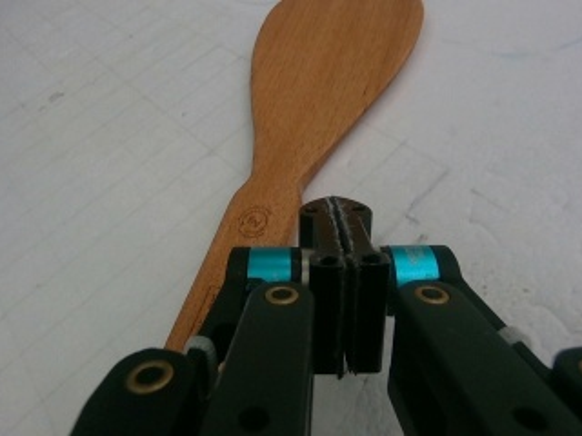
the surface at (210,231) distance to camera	14.0 cm.
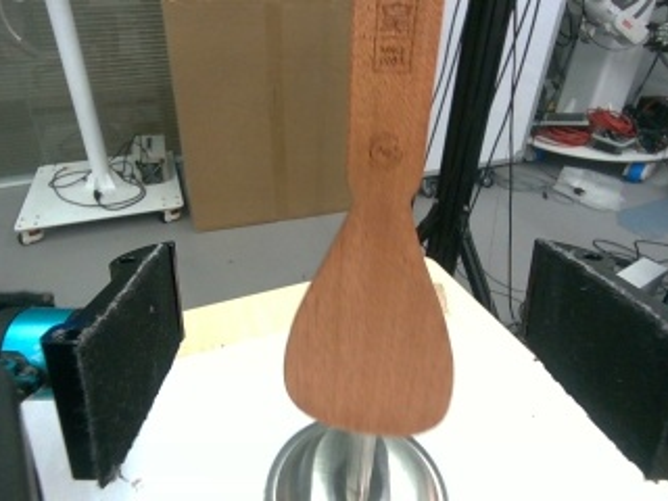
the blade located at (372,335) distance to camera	18.8 cm.
